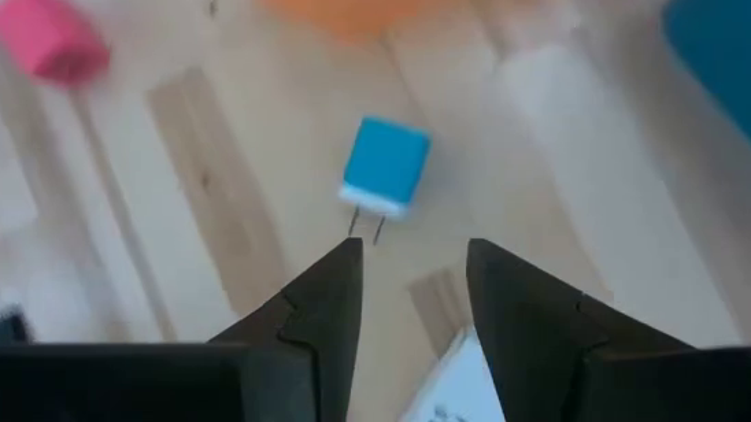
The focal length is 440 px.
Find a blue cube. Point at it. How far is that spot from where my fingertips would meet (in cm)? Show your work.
Where the fingertips would meet: at (418, 253), depth: about 10.9 cm
Blue cube: at (392, 145), depth: about 19.0 cm
Ahead = object depth - fingertip depth = 19.0 - 10.9 = 8.1 cm
Right of the fingertips: about -0.3 cm
Down from the fingertips: about -3.2 cm
Total distance = sqrt(ahead^2 + right^2 + down^2) = sqrt(8.1^2 + (-0.3)^2 + (-3.2)^2) = 8.7 cm
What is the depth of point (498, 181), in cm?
21.5
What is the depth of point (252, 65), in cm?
23.5
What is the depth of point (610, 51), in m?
0.208
